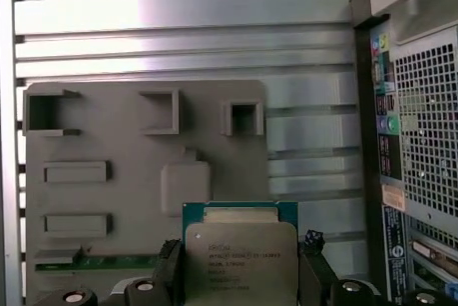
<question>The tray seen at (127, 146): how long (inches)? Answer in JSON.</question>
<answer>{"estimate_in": 8.7}</answer>
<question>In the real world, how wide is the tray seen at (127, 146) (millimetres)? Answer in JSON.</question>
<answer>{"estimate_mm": 158}</answer>
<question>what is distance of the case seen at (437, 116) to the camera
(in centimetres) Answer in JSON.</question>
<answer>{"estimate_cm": 26.6}</answer>
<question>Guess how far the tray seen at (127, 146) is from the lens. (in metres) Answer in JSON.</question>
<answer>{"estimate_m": 0.359}</answer>
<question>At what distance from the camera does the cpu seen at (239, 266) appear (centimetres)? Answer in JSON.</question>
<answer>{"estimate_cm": 14.7}</answer>
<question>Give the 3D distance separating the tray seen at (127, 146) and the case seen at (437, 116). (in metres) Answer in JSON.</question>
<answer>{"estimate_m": 0.250}</answer>
